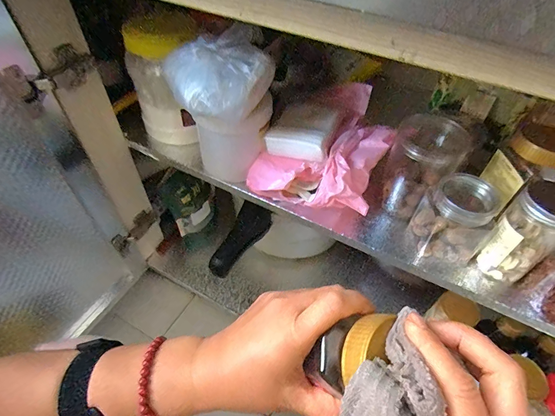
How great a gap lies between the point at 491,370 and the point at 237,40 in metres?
0.40

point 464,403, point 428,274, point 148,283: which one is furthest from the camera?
point 148,283

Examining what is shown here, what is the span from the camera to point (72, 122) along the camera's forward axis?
491 millimetres

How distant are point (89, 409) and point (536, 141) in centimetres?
53.3

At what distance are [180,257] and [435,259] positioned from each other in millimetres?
549

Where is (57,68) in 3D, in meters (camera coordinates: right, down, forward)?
(-0.282, -0.179, 0.418)

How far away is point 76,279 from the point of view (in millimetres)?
819

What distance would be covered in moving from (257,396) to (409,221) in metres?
0.33

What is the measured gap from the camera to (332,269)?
75.8 centimetres

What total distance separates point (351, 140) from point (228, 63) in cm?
19.3

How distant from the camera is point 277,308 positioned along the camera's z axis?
0.23m

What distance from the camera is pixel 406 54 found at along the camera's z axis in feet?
0.63

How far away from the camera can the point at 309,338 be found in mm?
215

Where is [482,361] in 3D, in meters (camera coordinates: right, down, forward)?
(0.116, 0.086, 0.184)

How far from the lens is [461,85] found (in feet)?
1.75

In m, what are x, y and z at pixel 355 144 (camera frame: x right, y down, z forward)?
(0.110, -0.089, 0.461)

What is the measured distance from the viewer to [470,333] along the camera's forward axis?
0.641ft

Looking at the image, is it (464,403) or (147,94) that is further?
(147,94)

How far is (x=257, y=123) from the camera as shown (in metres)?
0.44

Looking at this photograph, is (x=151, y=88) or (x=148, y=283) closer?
(x=151, y=88)

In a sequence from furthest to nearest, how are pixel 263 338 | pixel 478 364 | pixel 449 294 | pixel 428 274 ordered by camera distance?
pixel 449 294 > pixel 428 274 > pixel 263 338 > pixel 478 364

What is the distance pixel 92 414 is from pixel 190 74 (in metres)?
0.33
